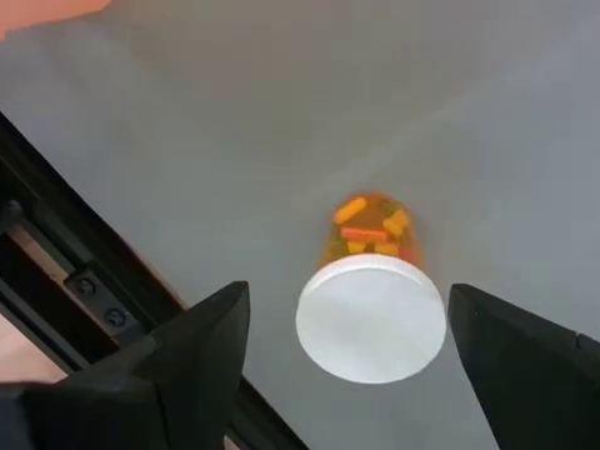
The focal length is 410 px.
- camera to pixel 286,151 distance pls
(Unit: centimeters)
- 16.8cm.
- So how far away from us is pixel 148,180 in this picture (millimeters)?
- 183mm.
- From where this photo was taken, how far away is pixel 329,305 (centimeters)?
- 12.4cm.
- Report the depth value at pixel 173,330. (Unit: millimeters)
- 77mm.
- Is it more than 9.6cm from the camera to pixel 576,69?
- Yep.
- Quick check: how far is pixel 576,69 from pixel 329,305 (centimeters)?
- 12.1cm.
